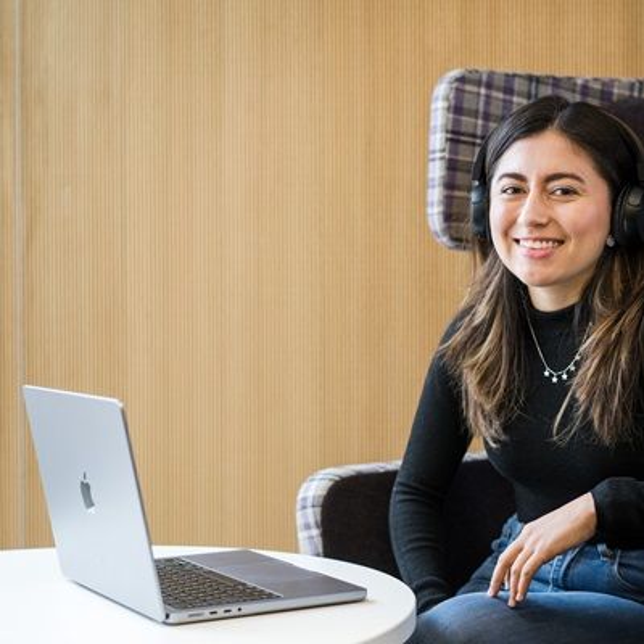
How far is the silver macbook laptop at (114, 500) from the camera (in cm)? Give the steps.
Opposite edges: (23, 386), (312, 606)
Actual span ≈ 35.1 cm
Span in pixels = √((312 − 23)² + (606 − 386)²) = 363 px
Focal length ≈ 2260 px
Distance = focal length × actual span ÷ span in pixels = 2260 × 35.1 ÷ 363 = 218.5 cm
